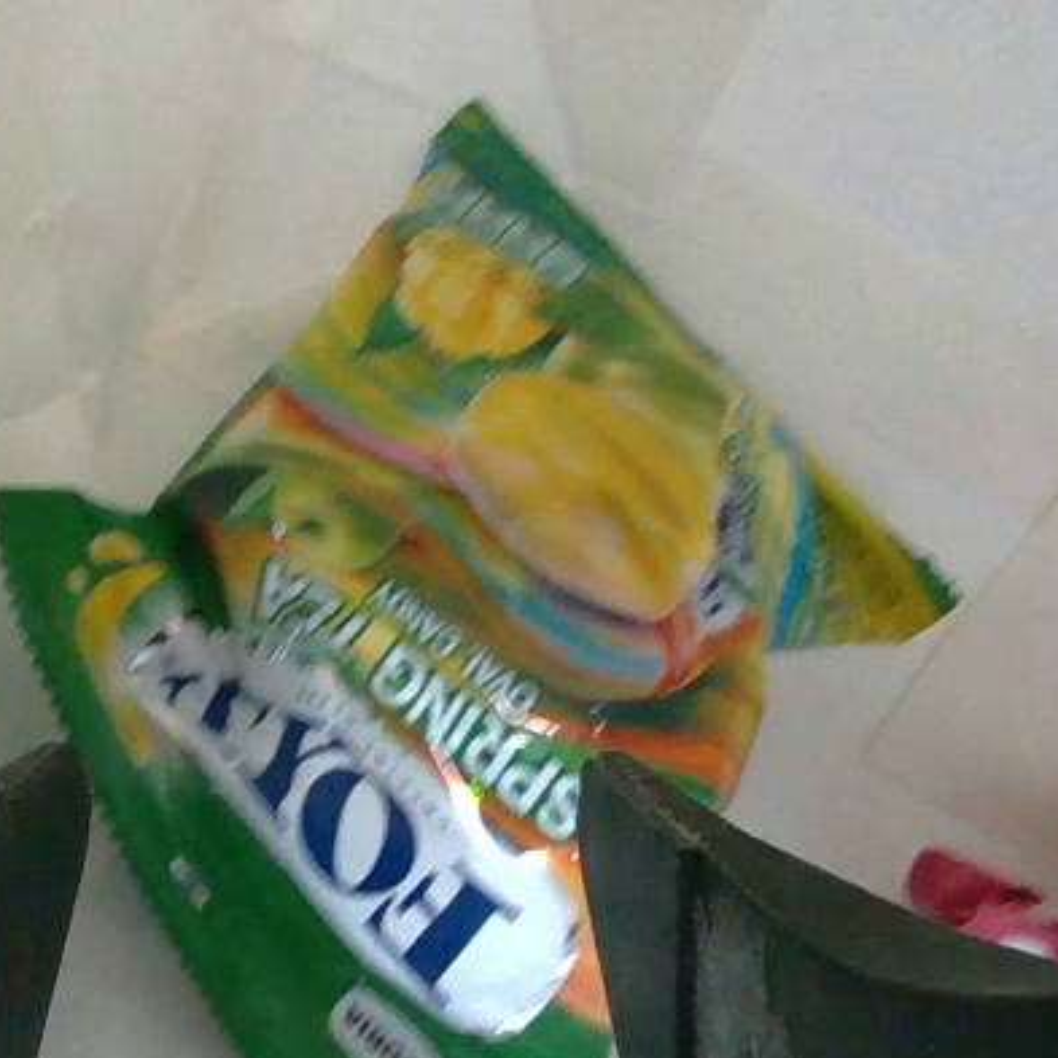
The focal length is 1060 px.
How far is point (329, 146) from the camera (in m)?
0.272
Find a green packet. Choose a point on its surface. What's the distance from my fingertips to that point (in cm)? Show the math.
Where the fingertips would meet: at (351, 758), depth ≈ 14.9 cm
Green packet: at (499, 539), depth ≈ 18.5 cm
Forward = object depth − fingertip depth = 18.5 − 14.9 = 3.6 cm
Right of the fingertips ≈ 2.5 cm
Down from the fingertips ≈ -3.4 cm
Total distance = √(forward² + right² + down²) = √(3.6² + 2.5² + (-3.4)²) = 5.5 cm
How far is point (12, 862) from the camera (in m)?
0.119
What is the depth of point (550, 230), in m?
0.198
